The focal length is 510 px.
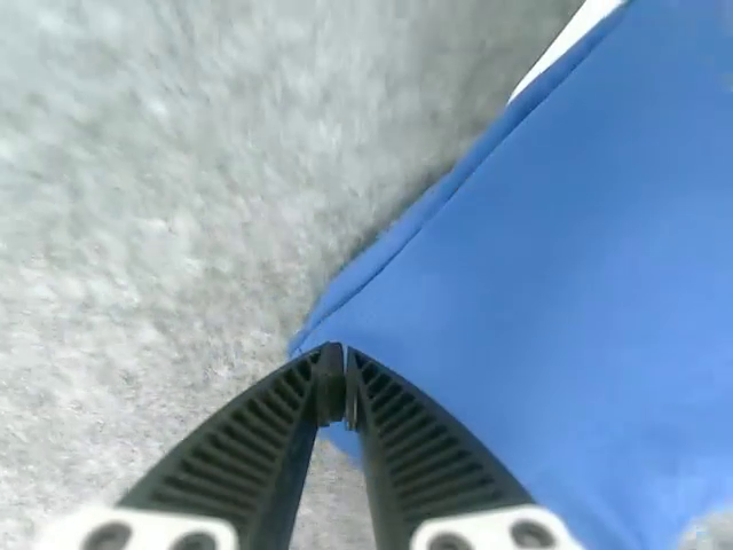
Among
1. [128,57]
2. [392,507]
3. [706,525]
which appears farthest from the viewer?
[706,525]

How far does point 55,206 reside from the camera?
18.1 centimetres

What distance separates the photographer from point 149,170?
0.176m

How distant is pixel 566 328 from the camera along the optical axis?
0.599ft

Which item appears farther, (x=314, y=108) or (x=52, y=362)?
(x=52, y=362)

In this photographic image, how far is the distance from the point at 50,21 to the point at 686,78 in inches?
7.60

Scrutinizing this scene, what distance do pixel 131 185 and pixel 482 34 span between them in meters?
0.125

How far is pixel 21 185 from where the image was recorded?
178mm

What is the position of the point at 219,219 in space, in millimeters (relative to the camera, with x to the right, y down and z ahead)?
(-55, -20, 182)

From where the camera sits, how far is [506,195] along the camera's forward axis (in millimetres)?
168

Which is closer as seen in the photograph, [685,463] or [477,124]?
[477,124]

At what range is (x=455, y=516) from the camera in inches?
3.18

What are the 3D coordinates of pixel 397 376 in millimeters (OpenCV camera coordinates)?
(5, 23, 119)

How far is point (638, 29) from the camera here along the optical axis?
0.150m

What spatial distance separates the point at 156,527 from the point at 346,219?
0.123 m

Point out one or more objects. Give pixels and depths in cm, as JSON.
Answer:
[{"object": "blue shirt", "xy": [573, 288], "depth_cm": 17.8}]

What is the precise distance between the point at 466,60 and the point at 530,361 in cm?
10.5

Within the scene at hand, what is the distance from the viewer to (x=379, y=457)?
3.74 inches
